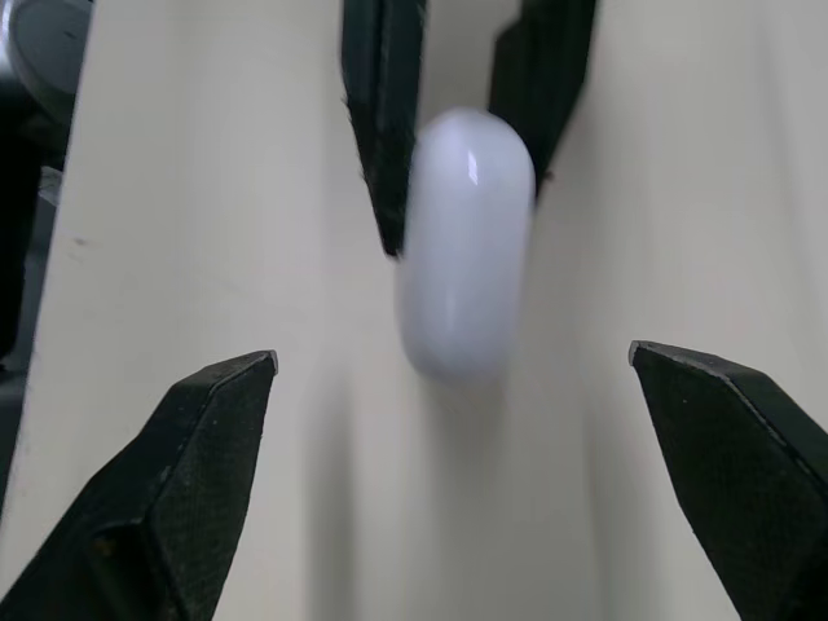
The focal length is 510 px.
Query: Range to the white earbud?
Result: Looks like 83mm.
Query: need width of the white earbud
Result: 21mm
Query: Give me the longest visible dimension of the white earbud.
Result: 48mm, roughly.
